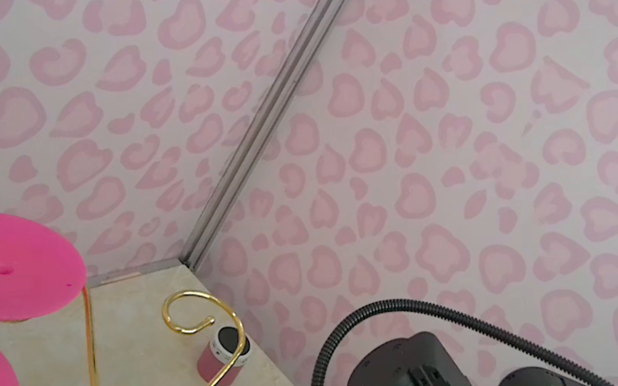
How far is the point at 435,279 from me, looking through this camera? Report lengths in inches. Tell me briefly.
The point at 435,279 has a depth from the camera of 32.2 inches.
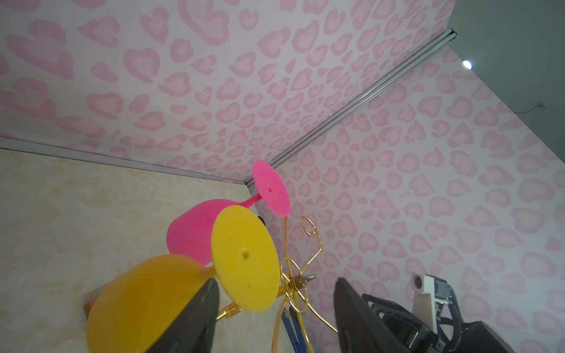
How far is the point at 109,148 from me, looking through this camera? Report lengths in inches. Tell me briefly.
The point at 109,148 has a depth from the camera of 18.5 inches.
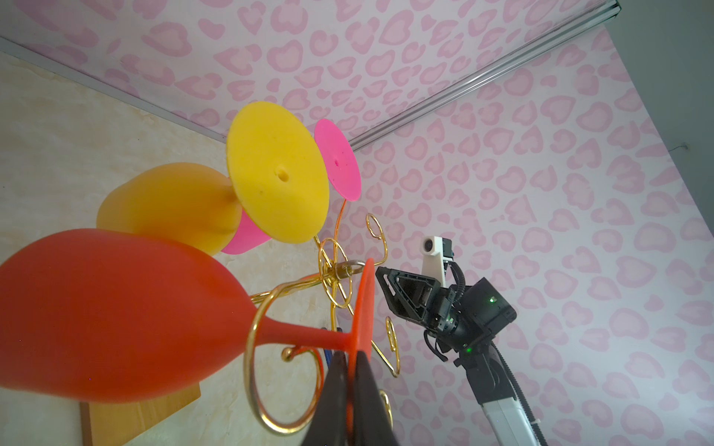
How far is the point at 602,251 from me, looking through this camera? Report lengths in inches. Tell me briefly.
The point at 602,251 has a depth from the camera of 24.7 inches.
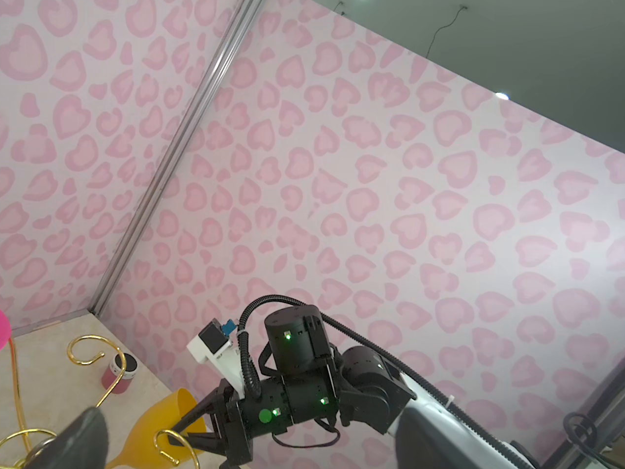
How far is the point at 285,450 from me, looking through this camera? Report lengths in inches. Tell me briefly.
The point at 285,450 has a depth from the camera of 31.7 inches.
